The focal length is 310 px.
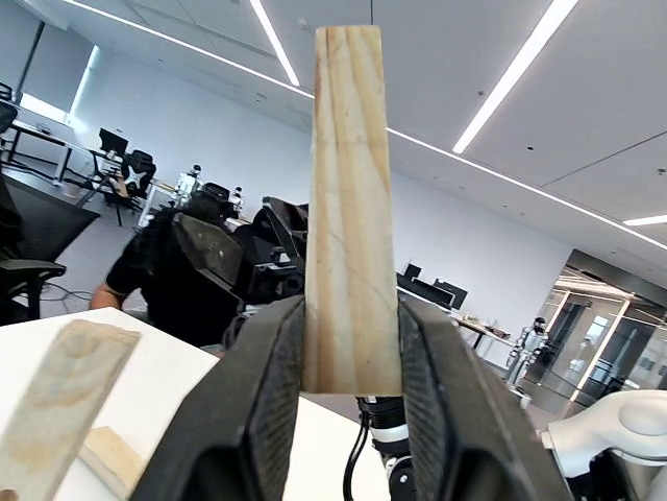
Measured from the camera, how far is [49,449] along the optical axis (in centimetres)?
15.9

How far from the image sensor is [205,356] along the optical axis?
68.1cm

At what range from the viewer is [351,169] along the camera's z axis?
105mm

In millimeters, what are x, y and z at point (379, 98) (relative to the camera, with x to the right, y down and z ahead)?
(13, -63, 113)

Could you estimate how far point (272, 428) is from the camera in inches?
2.40

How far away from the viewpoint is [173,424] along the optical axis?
54 millimetres

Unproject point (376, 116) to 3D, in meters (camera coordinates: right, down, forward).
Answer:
(0.012, -0.055, 0.111)

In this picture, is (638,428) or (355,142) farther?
(638,428)

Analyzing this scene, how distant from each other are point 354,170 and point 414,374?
0.219 ft

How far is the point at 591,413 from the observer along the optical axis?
0.922 ft

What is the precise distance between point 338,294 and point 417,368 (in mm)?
33

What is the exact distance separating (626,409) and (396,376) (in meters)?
0.296

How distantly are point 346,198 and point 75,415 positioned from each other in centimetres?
18.2

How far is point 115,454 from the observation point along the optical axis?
34.5cm

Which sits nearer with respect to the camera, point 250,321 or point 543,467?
point 543,467

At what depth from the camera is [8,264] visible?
0.838 metres

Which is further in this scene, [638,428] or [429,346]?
[638,428]
